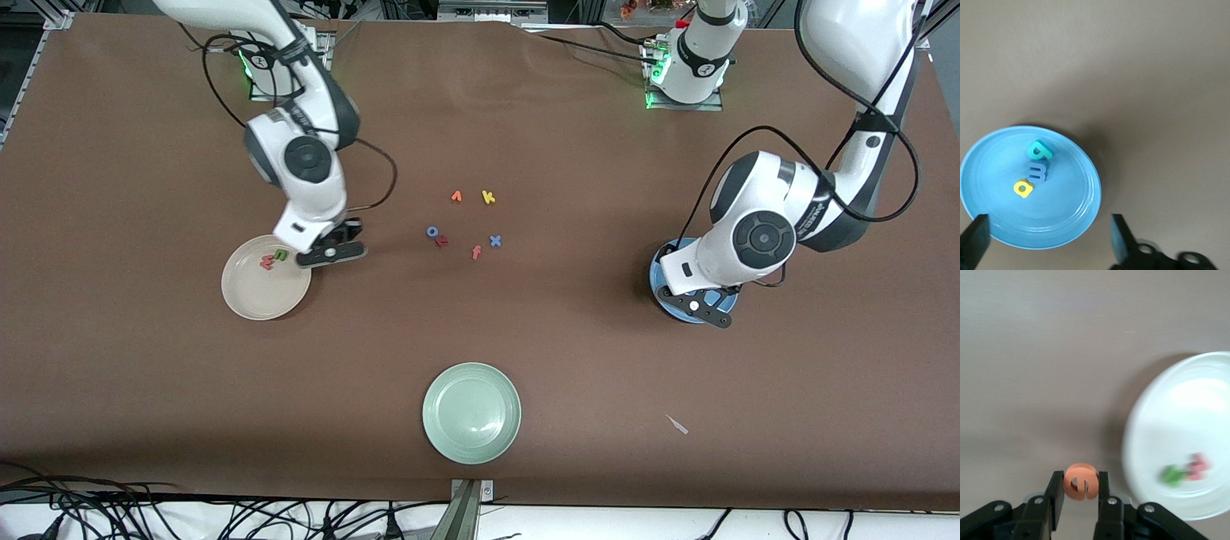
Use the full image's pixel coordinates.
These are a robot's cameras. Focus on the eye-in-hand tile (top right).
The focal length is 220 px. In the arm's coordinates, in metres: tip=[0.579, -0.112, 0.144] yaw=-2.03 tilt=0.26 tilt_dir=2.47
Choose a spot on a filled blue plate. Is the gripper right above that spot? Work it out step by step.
Filled blue plate: pixel (984, 168)
Where the gripper would land: (1062, 149)
Gap right in the image ≈ -0.110 m
Gap up in the image ≈ -0.028 m
Image right, in the arm's axes = (cos(yaw), sin(yaw)) = (cos(-2.03), sin(-2.03)) = (-0.443, -0.896)
Image up, in the arm's axes = (-sin(yaw), cos(yaw)) = (0.896, -0.443)
Move = gap right × image right + gap up × image up = -0.110 × (-0.443, -0.896) + (-0.028) × (0.896, -0.443) = (0.024, 0.111) m
New position = tip + move = (0.579, -0.112) + (0.024, 0.111) = (0.603, -0.001) m
Length of the move = √(0.024² + 0.111²) = 0.114 m
Lined up (within 0.02 m)? 0.114 ≥ 0.02, so no
